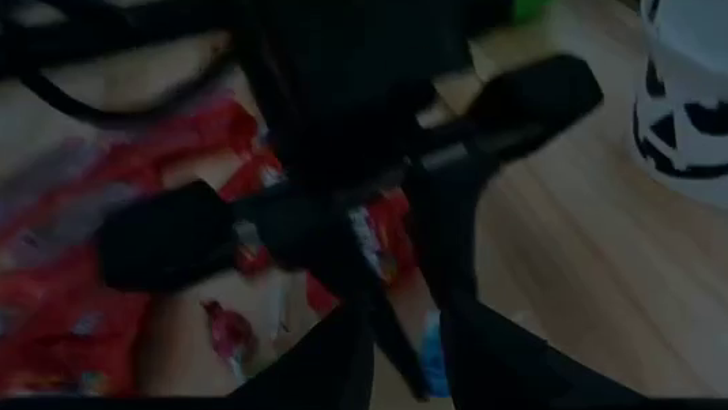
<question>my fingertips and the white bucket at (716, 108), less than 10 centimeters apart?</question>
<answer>nope</answer>
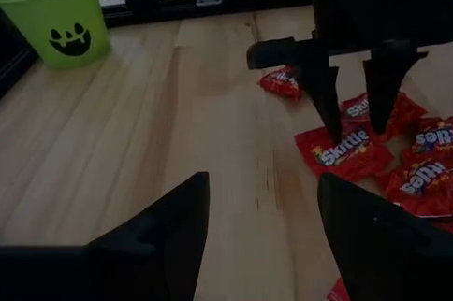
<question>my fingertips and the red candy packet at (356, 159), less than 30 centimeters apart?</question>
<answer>yep</answer>
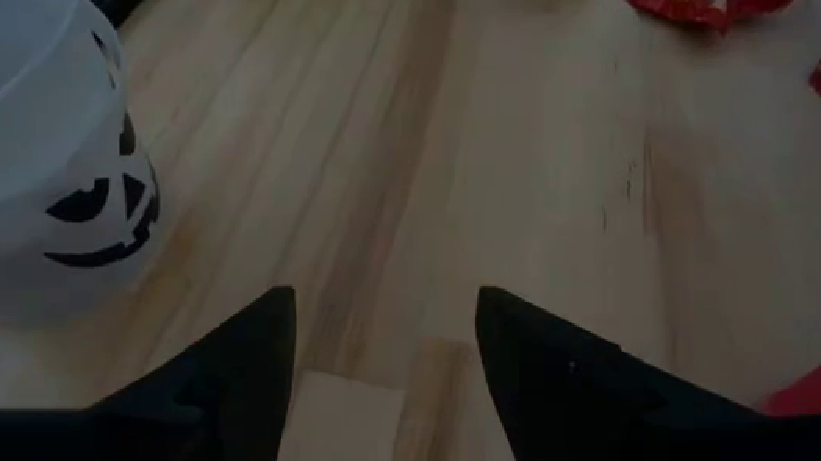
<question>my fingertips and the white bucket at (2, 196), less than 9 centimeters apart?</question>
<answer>nope</answer>
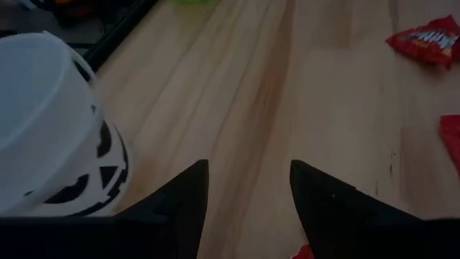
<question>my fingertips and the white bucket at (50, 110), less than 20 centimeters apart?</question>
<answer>yep</answer>
